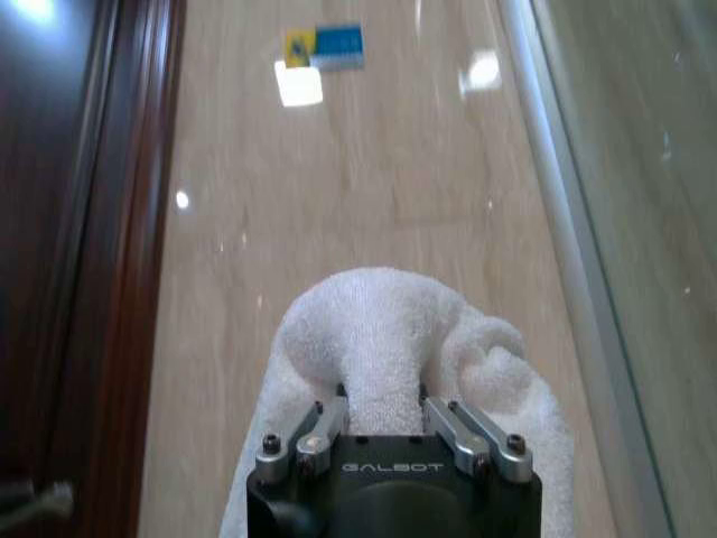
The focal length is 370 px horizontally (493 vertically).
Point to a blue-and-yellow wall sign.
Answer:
(326, 46)

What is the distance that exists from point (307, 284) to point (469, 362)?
13.04 inches

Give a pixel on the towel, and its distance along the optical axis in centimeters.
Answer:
[387,336], 19.3 centimeters

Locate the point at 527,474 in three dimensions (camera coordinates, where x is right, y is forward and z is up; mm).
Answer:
(57, 124, -52)

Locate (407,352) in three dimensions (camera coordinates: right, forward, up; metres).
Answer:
(0.023, 0.190, -0.031)

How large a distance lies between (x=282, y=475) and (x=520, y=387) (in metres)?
0.140

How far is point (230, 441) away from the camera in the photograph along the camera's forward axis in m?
0.453

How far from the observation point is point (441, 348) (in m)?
0.206

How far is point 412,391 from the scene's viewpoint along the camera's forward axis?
181mm

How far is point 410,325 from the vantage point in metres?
0.198

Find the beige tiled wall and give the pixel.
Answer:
(370,189)

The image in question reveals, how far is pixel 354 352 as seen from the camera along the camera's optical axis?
0.195 m

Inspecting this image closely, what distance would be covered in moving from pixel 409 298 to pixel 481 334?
0.152 ft

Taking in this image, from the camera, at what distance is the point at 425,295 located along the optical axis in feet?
0.689

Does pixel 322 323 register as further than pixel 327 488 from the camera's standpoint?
Yes

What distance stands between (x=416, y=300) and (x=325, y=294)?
0.177 feet

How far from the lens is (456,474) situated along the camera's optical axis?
0.128 metres

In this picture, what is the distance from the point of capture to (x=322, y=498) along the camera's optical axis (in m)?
0.117
